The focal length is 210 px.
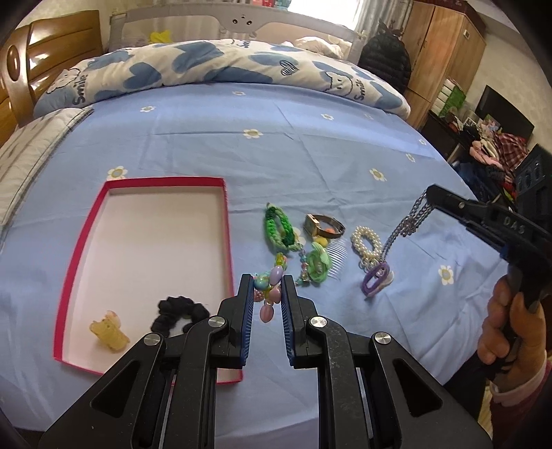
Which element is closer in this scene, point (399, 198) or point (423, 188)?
point (399, 198)

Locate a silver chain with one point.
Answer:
(407, 225)

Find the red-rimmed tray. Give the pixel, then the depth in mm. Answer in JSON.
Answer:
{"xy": [223, 221], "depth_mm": 294}

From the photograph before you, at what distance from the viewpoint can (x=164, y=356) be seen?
0.06 m

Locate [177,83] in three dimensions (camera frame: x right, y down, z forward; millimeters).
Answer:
(-350, -561, 639)

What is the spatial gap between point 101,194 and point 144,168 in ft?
0.35

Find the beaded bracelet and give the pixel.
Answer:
(267,288)

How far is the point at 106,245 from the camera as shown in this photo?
0.24m

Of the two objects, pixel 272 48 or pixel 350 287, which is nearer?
pixel 350 287

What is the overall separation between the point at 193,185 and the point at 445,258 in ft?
1.72

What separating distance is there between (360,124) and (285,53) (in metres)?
0.51

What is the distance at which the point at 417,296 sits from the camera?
0.27 metres

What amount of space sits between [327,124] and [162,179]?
53.8 cm

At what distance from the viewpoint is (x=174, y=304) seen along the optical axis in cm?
19.8

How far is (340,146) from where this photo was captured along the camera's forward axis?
1.717 ft

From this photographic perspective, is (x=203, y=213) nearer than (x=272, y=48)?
Yes

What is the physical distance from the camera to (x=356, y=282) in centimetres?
27.5

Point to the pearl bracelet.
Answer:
[366, 242]

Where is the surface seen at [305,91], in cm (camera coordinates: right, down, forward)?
(16.4, -58.2, 76.7)

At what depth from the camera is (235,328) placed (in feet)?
0.25

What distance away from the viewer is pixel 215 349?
0.223ft
